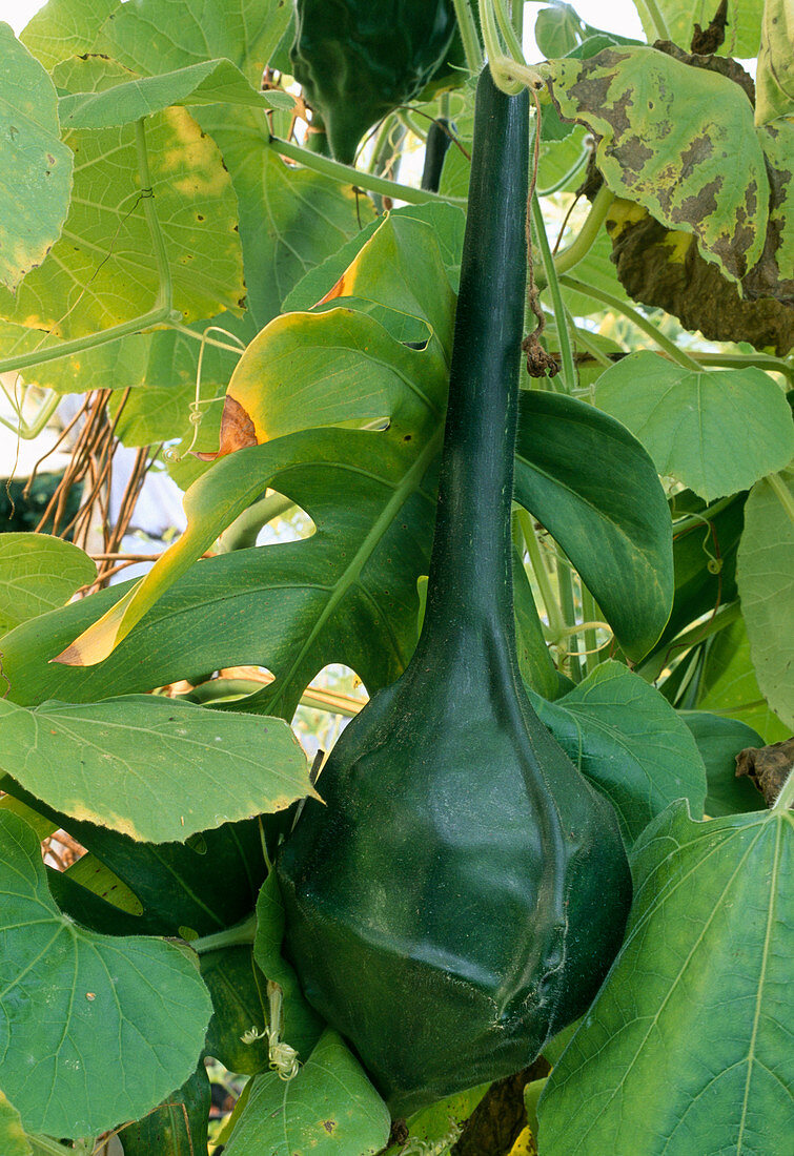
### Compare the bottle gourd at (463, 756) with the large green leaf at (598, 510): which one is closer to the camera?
The bottle gourd.

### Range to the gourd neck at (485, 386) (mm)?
Roughly 690 mm.

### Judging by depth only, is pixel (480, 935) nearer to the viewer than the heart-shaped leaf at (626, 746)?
Yep.

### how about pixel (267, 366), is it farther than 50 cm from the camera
Yep.

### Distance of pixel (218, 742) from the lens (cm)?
Roughly 61.4 cm.

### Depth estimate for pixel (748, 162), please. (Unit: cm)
Roughly 75.4 cm.

